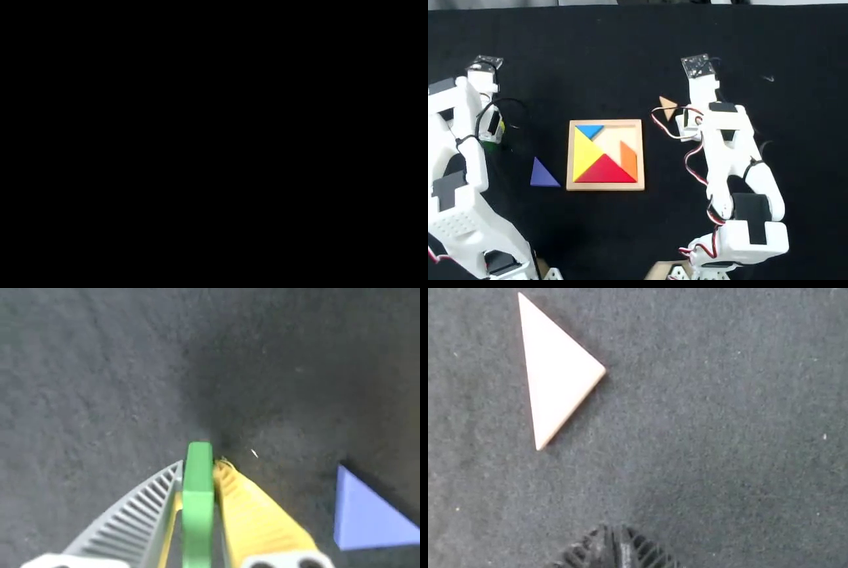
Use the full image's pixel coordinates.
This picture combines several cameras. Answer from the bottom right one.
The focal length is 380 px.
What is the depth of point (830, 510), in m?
0.14
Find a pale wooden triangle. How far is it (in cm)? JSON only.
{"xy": [556, 372], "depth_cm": 12.1}
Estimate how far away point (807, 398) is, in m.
0.13
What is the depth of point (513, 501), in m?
0.14
